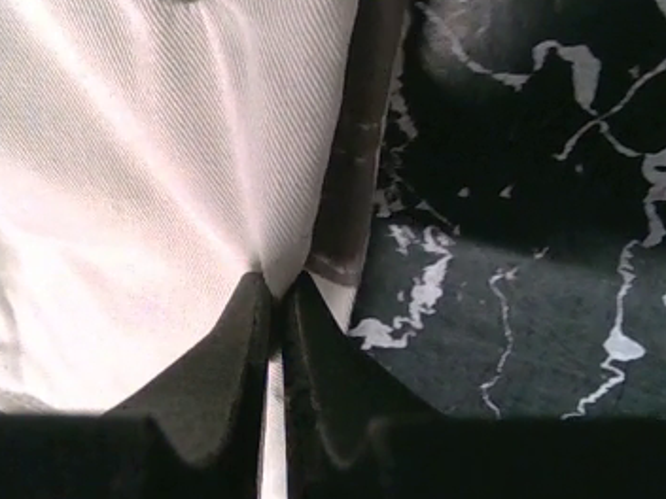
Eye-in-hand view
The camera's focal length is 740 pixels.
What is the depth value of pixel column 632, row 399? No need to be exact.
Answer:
16 cm
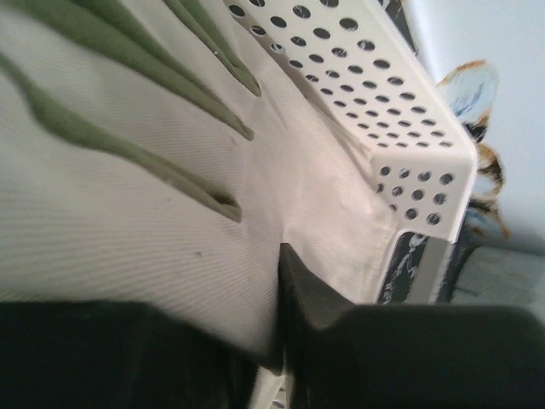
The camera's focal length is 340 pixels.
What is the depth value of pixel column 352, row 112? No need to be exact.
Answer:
22 cm
